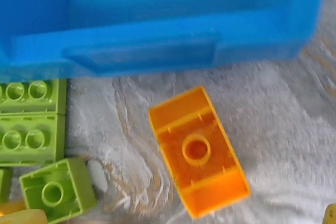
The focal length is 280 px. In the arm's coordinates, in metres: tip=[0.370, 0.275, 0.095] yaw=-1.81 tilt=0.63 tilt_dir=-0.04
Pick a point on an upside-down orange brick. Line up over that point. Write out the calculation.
Upside-down orange brick: pixel (198, 151)
Spot straight below the gripper: (199, 200)
Gap right in the picture ≈ 0.001 m
Gap up in the picture ≈ 0.024 m
Picture right, in the arm's axes = (cos(yaw), sin(yaw)) = (cos(-1.81), sin(-1.81)) = (-0.237, -0.972)
Picture up, in the arm's axes = (-sin(yaw), cos(yaw)) = (0.972, -0.237)
Move = gap right × picture right + gap up × picture up = 0.001 × (-0.237, -0.972) + 0.024 × (0.972, -0.237) = (0.023, -0.007) m
New position = tip + move = (0.370, 0.275) + (0.023, -0.007) = (0.393, 0.268) m
Distance to move = √(0.023² + (-0.007)²) = 0.024 m
Lined up before the move (within 0.02 m)? 0.024 ≥ 0.02, so no
